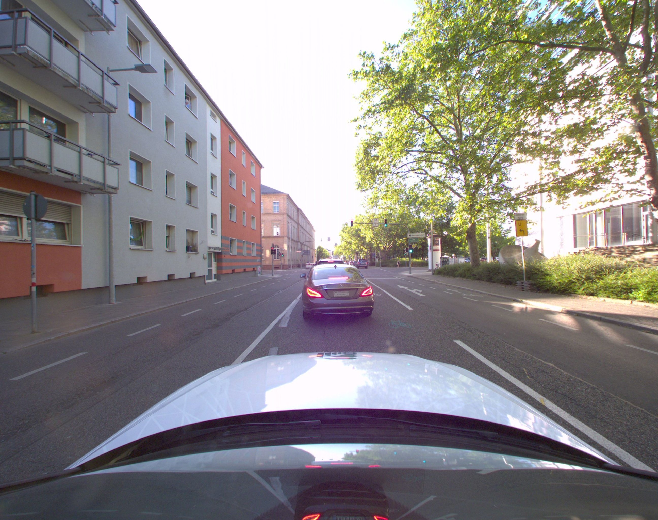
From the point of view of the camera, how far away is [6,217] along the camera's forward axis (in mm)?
6748

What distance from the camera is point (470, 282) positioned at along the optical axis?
14911mm

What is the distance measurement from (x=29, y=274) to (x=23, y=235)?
1.20 m

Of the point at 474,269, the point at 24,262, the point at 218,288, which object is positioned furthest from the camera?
the point at 474,269

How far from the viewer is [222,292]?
1316cm

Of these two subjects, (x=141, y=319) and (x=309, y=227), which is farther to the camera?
(x=309, y=227)

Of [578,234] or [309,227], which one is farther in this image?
[309,227]

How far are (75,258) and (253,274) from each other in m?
17.5

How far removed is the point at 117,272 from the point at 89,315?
281cm

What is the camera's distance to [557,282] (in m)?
9.57

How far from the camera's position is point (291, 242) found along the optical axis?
48.9 meters

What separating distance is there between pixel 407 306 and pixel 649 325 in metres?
5.23

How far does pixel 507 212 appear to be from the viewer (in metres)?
19.3

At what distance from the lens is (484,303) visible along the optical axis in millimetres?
8664

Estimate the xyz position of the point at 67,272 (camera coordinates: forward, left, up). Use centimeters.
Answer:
(779, 841, -42)

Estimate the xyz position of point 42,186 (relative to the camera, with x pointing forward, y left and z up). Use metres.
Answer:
(7.15, 8.46, 2.05)

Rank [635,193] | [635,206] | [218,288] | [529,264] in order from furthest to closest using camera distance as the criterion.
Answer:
[218,288]
[529,264]
[635,193]
[635,206]

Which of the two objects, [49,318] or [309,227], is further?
[309,227]

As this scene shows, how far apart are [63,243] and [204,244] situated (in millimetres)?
7896

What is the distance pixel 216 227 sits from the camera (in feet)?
58.3

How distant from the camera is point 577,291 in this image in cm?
887

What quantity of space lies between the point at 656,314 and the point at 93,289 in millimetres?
16770

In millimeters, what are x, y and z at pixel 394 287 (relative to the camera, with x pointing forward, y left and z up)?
(14294, -3548, -1632)
